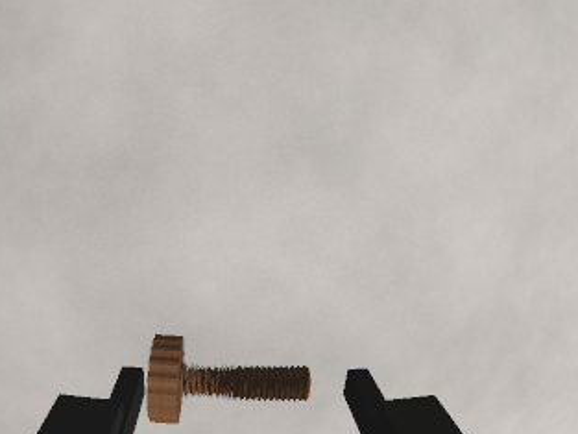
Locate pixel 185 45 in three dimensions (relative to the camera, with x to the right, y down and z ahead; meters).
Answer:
(-0.030, -0.053, 0.115)

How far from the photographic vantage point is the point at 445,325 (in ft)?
0.487

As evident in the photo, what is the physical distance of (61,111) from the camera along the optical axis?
0.367 ft

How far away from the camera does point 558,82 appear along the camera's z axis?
0.139 meters

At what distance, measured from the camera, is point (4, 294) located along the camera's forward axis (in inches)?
4.65

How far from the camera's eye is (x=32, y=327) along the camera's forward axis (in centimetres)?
12.2

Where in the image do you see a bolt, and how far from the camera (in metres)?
(213, 381), 0.119 metres

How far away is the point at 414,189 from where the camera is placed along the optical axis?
0.445ft

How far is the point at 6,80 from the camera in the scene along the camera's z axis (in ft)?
0.348

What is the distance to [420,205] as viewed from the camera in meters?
0.137
